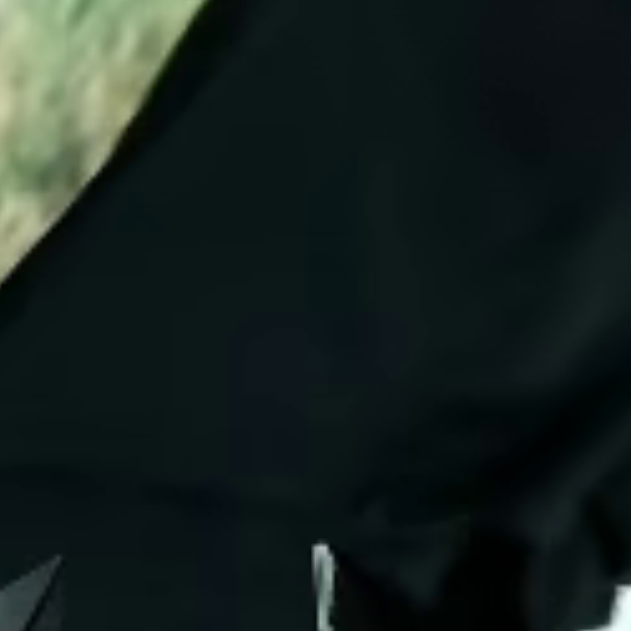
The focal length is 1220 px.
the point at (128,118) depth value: 268 millimetres
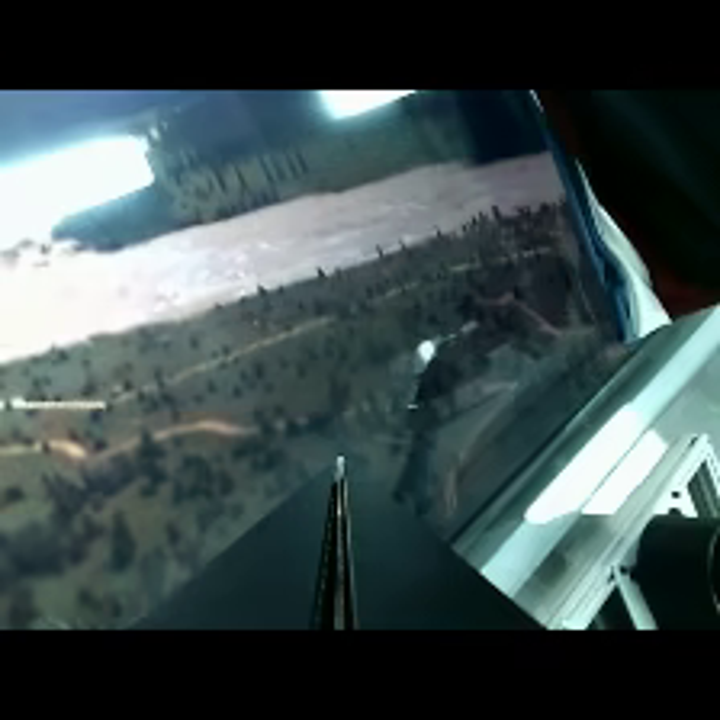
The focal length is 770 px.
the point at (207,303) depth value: 488 millimetres
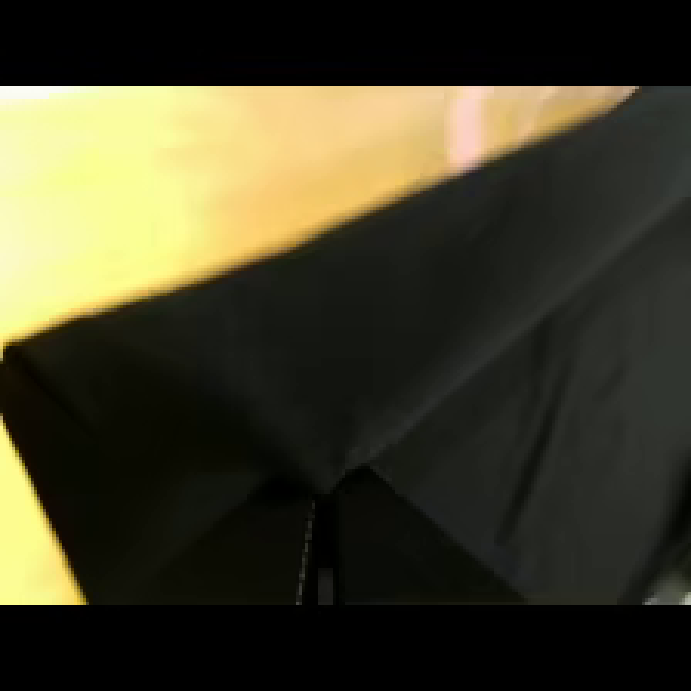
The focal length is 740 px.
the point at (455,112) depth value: 298 millimetres
